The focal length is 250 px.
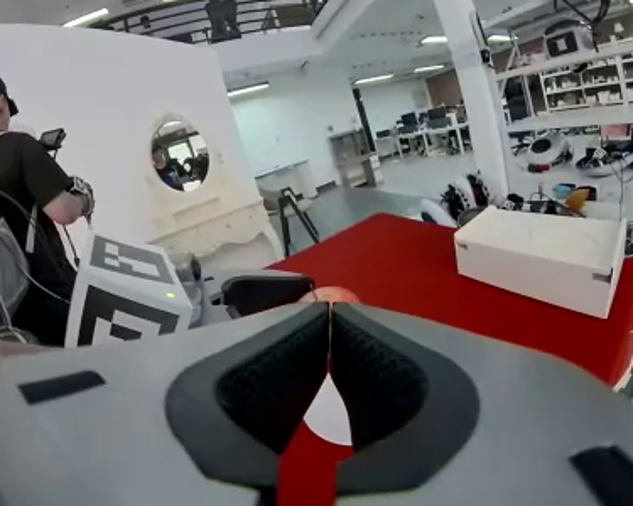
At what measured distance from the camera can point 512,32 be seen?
1.320m

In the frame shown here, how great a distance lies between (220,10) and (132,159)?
3031mm

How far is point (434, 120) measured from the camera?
506.3 cm

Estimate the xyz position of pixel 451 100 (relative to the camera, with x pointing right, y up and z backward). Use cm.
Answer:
(345.7, 372.9, -512.7)

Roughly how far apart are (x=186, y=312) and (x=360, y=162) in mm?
5202

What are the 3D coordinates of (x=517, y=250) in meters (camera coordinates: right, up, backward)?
(0.276, -0.011, -0.300)

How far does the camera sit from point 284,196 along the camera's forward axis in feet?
7.957

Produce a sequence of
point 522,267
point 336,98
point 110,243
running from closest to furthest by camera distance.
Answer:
point 110,243 → point 522,267 → point 336,98

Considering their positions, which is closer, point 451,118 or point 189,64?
point 189,64

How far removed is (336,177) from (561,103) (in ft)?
19.502

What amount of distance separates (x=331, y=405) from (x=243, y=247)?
1740 mm

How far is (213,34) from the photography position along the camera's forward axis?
2796 millimetres

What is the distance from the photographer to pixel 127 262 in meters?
0.145

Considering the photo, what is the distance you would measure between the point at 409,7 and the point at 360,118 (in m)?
2.626

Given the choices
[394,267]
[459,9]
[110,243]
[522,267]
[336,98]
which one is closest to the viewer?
[110,243]

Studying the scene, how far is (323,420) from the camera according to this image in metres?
0.297

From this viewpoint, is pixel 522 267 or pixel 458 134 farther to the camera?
pixel 458 134

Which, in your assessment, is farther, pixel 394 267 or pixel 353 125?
pixel 353 125

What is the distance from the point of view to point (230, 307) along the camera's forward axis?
0.208 meters

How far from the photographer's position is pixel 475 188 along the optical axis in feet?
6.031

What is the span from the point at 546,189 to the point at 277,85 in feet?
15.009

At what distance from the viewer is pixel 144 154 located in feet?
5.546

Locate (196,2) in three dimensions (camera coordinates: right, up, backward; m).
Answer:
(-1.944, 3.564, -2.458)
